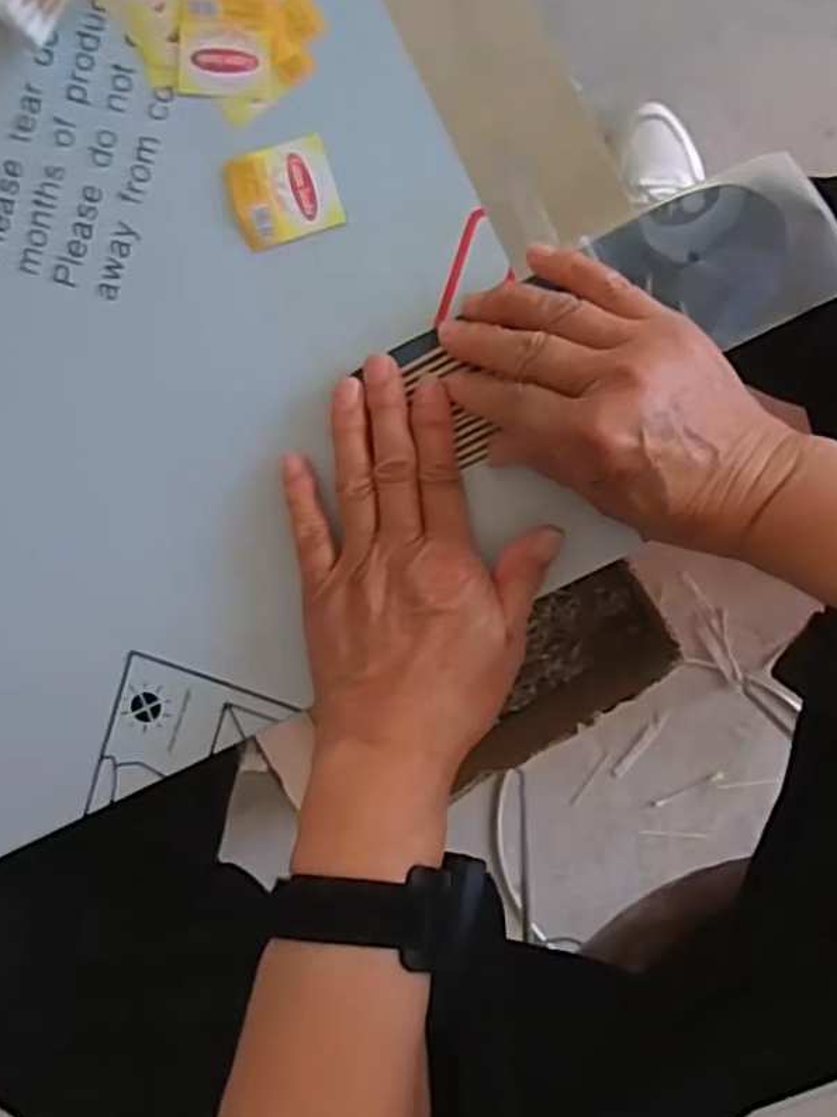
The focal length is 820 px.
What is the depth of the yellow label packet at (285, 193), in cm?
35.2
